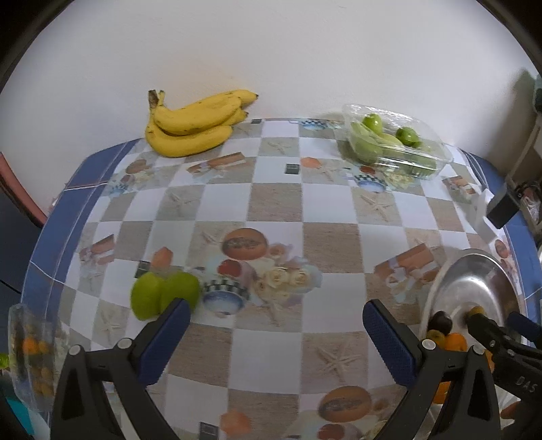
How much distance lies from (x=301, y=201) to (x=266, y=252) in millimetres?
81

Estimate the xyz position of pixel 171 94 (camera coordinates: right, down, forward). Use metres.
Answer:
(-0.215, -0.301, 0.318)

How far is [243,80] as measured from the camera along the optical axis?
30.9cm

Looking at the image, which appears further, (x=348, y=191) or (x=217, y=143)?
(x=217, y=143)

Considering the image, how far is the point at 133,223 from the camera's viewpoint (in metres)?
0.258

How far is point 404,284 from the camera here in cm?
19.7

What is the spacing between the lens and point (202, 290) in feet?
0.681

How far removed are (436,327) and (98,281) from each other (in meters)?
0.424

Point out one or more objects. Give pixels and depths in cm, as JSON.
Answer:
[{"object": "checkered tablecloth", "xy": [271, 202], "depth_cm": 25.9}]

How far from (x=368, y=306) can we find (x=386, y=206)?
0.196m

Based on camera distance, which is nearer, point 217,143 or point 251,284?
point 251,284

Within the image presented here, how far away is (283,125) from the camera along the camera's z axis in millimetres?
359

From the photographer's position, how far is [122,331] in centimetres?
18.1

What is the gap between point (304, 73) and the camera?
293mm

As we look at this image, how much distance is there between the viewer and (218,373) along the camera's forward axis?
164 mm

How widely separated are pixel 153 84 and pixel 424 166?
53.5cm

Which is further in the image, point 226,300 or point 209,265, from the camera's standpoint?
point 209,265

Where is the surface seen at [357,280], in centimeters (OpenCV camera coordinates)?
(8.7, 4.4, 20.5)
